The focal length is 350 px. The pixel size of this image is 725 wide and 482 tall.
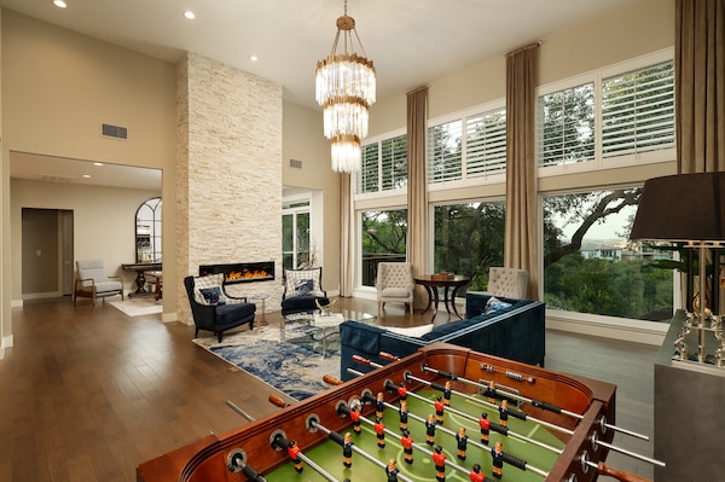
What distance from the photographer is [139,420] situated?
2670 mm

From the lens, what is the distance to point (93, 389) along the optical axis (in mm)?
3206

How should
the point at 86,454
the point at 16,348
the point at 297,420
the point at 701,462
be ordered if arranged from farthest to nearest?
the point at 16,348
the point at 86,454
the point at 701,462
the point at 297,420

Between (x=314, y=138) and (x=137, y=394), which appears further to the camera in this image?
(x=314, y=138)

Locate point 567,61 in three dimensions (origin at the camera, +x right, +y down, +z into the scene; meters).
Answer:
(3.03, -2.67, 5.19)

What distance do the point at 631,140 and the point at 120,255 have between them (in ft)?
36.5

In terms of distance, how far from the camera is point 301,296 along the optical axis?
577cm

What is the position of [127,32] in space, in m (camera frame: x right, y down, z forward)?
(-3.43, -3.04, 4.99)

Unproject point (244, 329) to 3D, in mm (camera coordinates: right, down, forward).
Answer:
(-1830, 1365, 5351)

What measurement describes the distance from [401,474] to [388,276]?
19.5 ft

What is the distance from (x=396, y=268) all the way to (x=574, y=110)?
390 centimetres

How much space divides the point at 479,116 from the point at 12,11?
6953 mm

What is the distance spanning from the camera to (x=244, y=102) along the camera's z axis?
6.28 m

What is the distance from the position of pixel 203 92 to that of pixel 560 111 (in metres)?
5.71

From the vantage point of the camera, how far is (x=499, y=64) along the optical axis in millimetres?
5889

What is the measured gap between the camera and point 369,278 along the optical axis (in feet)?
27.4

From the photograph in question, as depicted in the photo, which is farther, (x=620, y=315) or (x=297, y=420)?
(x=620, y=315)

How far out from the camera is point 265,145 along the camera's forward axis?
6567mm

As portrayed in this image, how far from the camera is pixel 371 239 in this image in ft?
27.3

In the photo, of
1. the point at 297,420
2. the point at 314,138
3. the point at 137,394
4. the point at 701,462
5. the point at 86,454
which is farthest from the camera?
the point at 314,138

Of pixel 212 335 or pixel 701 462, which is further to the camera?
pixel 212 335

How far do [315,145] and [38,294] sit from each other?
7.75 m

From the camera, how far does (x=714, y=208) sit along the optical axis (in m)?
1.40
